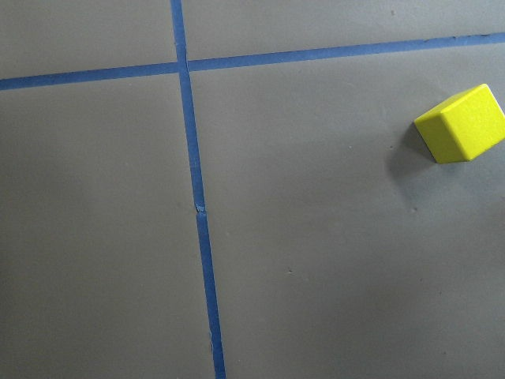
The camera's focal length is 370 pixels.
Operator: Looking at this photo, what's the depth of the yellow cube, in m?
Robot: 0.310
